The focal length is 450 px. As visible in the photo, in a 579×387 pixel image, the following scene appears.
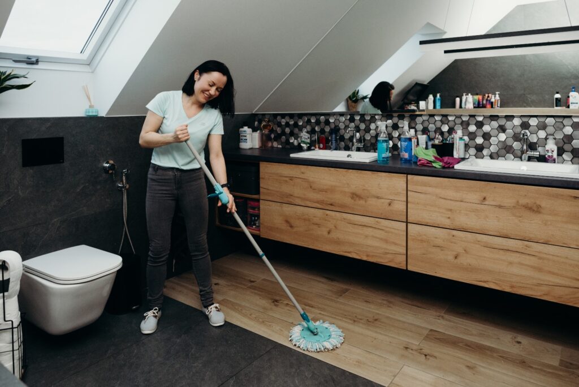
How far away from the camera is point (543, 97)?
412 centimetres

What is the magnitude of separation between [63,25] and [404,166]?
2.03 metres

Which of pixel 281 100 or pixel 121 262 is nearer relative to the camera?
pixel 121 262

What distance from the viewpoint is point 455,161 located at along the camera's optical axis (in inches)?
94.7

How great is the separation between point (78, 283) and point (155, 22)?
1.35 metres

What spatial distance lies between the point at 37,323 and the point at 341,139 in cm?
219

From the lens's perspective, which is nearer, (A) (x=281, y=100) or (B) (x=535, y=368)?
(B) (x=535, y=368)

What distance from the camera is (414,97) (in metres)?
3.56

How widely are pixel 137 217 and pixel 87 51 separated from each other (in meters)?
1.04

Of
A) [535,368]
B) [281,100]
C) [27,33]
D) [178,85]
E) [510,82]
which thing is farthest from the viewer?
[510,82]

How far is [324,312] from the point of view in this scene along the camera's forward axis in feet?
8.41

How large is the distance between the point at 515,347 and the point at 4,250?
2.60 meters

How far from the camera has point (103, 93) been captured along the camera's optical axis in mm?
2697

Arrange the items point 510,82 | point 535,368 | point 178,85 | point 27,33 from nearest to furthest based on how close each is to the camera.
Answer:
1. point 535,368
2. point 27,33
3. point 178,85
4. point 510,82

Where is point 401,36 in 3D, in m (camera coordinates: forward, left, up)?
(3.32, -0.83, 1.15)

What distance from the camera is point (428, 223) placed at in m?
2.41

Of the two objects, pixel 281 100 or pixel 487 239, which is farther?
pixel 281 100

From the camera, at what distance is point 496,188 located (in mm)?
2172

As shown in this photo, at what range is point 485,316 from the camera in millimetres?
2500

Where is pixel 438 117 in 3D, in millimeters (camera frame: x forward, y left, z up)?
(2852, -941, 480)

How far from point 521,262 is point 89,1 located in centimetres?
258

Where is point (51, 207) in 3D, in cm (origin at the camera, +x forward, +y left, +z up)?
(247, 131, -8)

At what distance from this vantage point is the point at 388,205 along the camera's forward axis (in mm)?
2543
